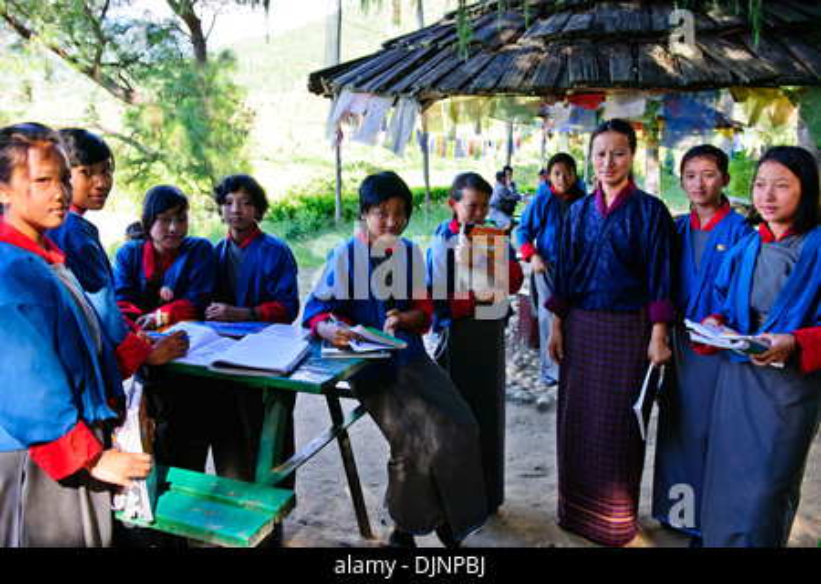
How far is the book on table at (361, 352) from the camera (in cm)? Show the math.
Edge pixels: (320, 351), (389, 351)
True size ≈ 26.5 cm
Size in pixels = 389 − 320 = 69 px
Focal length ≈ 590 px
Depth = focal length × true size / size in pixels = 590 × 26.5 / 69 = 226.6 cm
